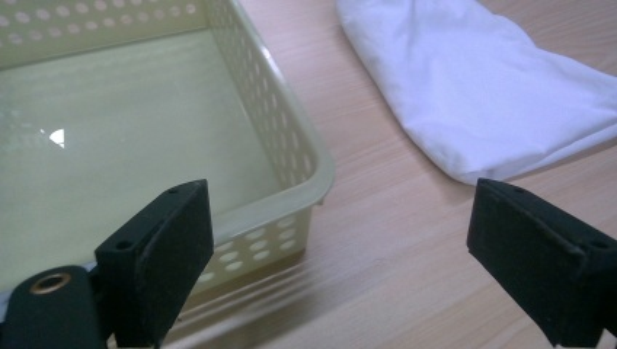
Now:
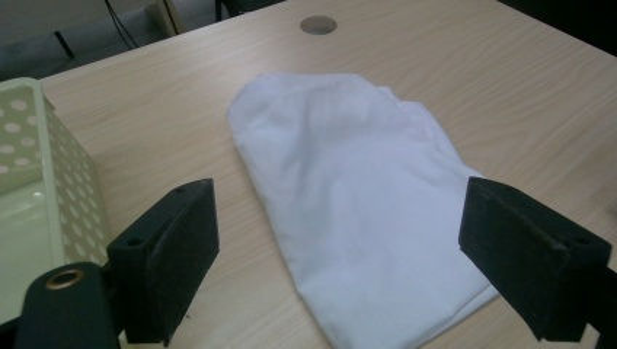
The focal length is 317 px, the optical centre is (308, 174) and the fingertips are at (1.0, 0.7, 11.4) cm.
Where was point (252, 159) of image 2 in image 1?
[362, 31]
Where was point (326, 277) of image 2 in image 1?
[431, 118]
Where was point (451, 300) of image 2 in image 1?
[544, 142]
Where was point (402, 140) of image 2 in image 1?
[495, 36]
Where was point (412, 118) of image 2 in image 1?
[502, 23]
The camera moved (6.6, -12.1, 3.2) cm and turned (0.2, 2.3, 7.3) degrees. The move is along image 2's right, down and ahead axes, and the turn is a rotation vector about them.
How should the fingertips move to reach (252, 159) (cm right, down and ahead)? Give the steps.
Match in image 1: (362, 31)
Lens distortion: small
Without the rotation = (362, 31) rotated by (-0.2, -2.3, -7.3) degrees = (331, 28)
Shift in y = 28 - 159 = -131 px
Pixels from centre = 28 - 174 = -146 px
Depth = (focal length × move down - pixels from centre × move ahead) / shift = (317 × (-12.1) - (-146) × 3.2) / (-131) = (-3835.7 - (-467.2)) / (-131) = -3368.5 / (-131) = 25.7 cm
Right of the camera = (x - centre x) × depth / focal length = (252 - 308) × 25.7 / 317 = -4.5 cm
Down from the camera = (y - centre y) × depth / focal length = (159 - 174) × 25.7 / 317 = -1.2 cm
From the fingertips = (right, down, depth) - fingertips = (-4.5, -1.2, 25.7) - (1.0, 0.7, 11.4) = (-5.5, -1.9, 14.3) cm
Between the fingers? no
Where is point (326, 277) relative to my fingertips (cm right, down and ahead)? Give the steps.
Match in image 1: (431, 118)
Lens distortion: small
Without the rotation = (431, 118) rotated by (-0.2, -2.3, -7.3) degrees = (409, 106)
Shift in y = 106 - 277 = -171 px
Pixels from centre = 106 - 174 = -68 px
Depth = (focal length × move down - pixels from centre × move ahead) / shift = (317 × (-12.1) - (-68) × 3.2) / (-171) = (-3835.7 - (-217.6)) / (-171) = -3618.1 / (-171) = 21.2 cm
Right of the camera = (x - centre x) × depth / focal length = (326 - 308) × 21.2 / 317 = 1.2 cm
Down from the camera = (y - centre y) × depth / focal length = (277 - 174) × 21.2 / 317 = 6.9 cm
From the fingertips = (right, down, depth) - fingertips = (1.2, 6.9, 21.2) - (1.0, 0.7, 11.4) = (0.2, 6.2, 9.8) cm
Between the fingers? no
